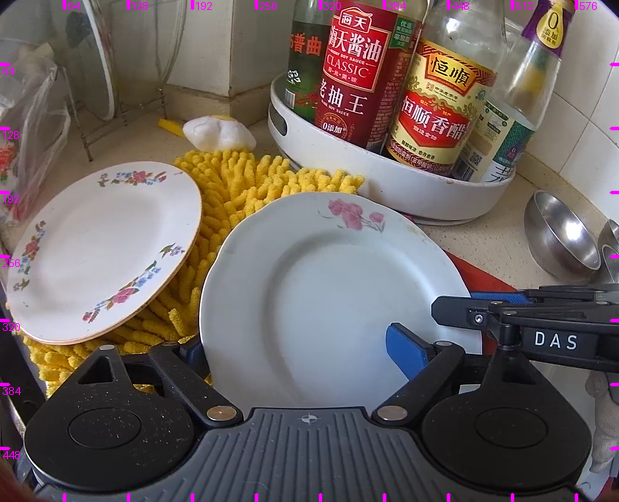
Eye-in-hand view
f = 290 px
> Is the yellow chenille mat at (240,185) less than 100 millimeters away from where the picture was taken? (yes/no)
No
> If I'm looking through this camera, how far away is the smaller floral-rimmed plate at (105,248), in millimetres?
Approx. 167 millimeters
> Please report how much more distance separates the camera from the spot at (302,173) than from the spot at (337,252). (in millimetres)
Approx. 62 millimeters
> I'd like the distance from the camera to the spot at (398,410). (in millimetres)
Approx. 62 millimeters
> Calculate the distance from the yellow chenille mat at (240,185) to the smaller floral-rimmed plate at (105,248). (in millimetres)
Approx. 114 millimeters
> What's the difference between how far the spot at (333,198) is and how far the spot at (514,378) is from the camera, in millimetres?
Approx. 101 millimeters
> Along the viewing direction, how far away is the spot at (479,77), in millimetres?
Approx. 138 millimeters
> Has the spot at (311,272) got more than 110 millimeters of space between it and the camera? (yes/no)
Yes
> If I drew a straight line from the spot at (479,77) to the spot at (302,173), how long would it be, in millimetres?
Approx. 157 millimeters
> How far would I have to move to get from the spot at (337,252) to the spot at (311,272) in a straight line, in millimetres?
Approx. 23 millimeters
